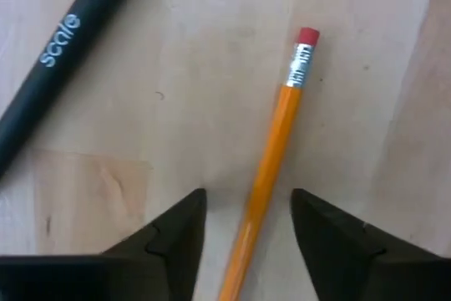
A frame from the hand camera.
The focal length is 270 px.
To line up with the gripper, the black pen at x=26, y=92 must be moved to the right in this image.
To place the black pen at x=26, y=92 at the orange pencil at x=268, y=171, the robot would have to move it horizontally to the right in the image.
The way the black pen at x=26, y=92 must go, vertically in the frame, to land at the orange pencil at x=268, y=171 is down.
